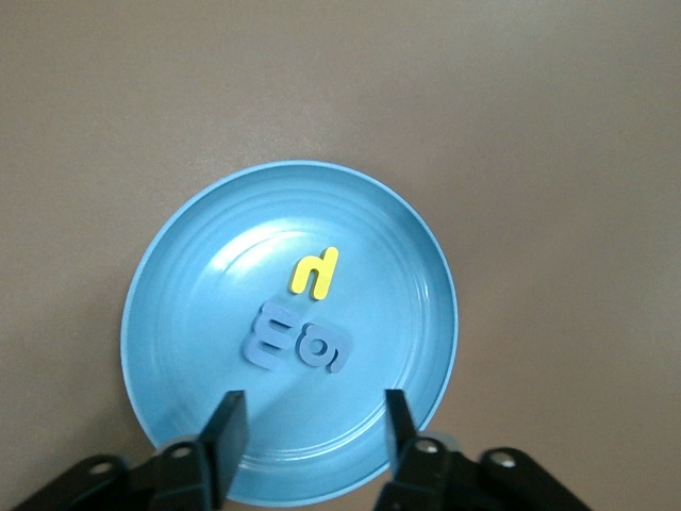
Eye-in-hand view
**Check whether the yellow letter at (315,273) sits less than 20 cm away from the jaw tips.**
Yes.

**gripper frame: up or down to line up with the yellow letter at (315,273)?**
Up.

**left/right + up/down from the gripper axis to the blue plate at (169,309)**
Left by 3.3 in, then up by 0.9 in.

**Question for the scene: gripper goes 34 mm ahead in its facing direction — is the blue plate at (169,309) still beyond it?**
Yes.

